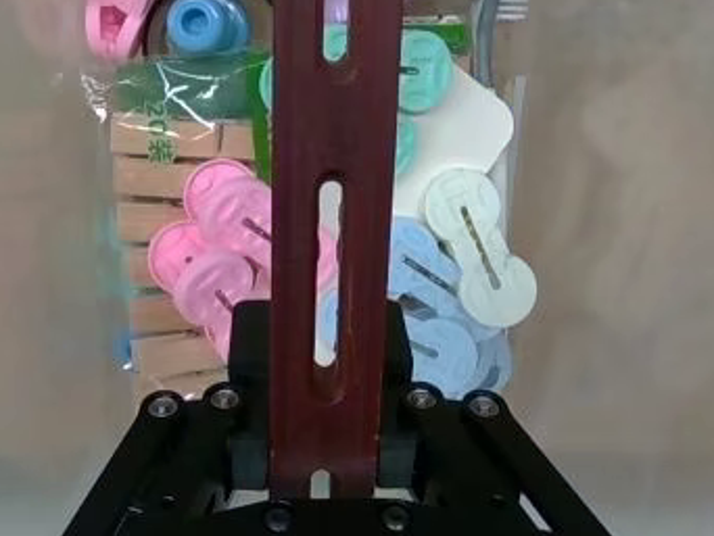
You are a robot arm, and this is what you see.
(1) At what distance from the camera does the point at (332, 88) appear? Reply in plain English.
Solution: 12.7 cm, roughly.
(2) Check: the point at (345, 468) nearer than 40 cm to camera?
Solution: yes
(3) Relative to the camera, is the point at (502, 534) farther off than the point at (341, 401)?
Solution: no
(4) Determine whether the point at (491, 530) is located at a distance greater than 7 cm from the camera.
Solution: yes
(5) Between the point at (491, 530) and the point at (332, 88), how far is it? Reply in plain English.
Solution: Estimated: 7.0 cm.
